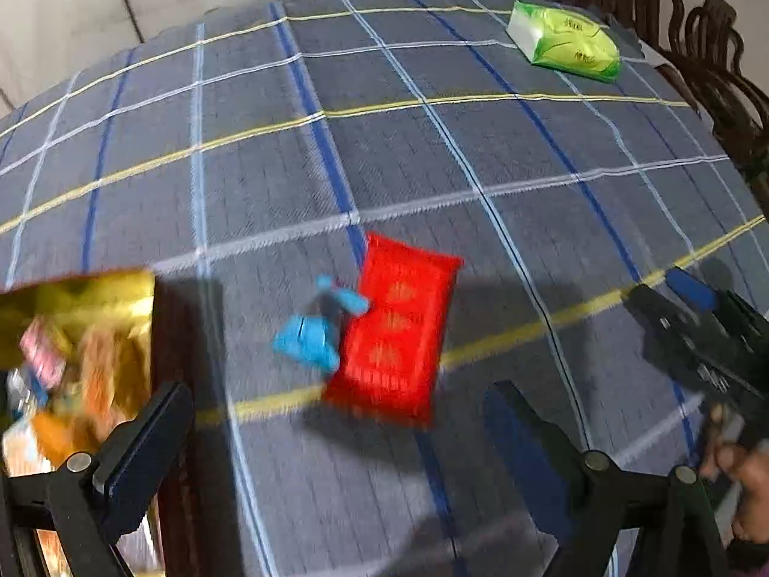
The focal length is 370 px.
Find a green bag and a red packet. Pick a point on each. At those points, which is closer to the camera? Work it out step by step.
Green bag: at (555, 37), depth ≈ 30.1 cm
Red packet: at (392, 347), depth ≈ 19.9 cm
Compare the depths: 19.9 < 30.1
Answer: red packet
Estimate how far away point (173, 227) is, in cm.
25.4
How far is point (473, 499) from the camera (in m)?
0.172
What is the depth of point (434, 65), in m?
0.331
